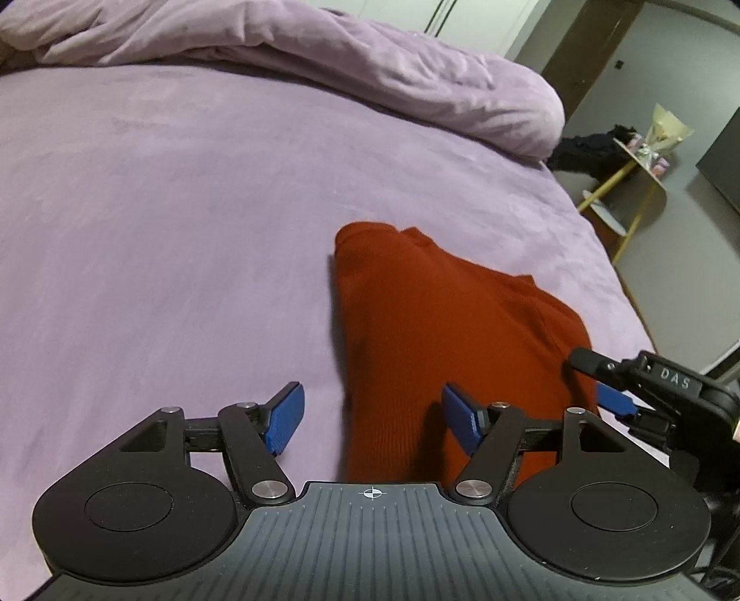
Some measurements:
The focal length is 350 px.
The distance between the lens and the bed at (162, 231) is 24.2 cm.
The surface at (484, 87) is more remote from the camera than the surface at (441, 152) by 9.6 cm.
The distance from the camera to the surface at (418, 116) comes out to 61.6 cm.
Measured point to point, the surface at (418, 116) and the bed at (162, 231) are 56.1 cm apart.
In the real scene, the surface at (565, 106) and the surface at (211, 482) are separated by 349.4 cm, point to point.
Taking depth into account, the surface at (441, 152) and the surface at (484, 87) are 28.5 cm apart.
